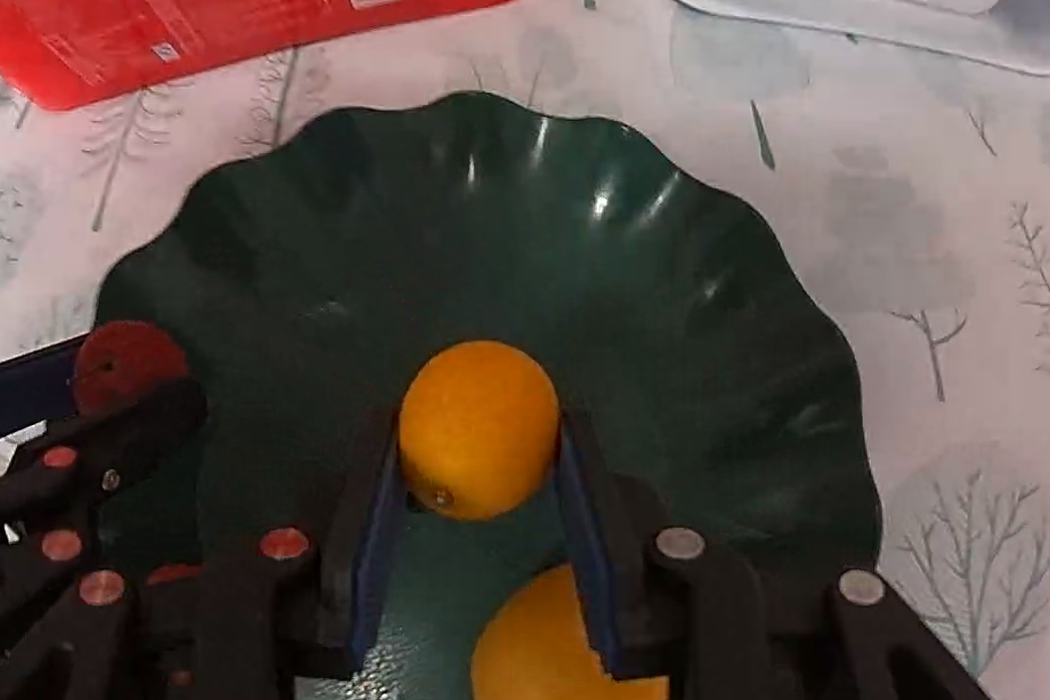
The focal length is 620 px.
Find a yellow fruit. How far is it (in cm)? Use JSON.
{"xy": [478, 416], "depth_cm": 10.4}
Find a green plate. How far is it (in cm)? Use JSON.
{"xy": [316, 266], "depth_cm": 19.0}
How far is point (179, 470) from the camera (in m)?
0.17
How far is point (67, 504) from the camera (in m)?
0.09
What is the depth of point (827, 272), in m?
0.18
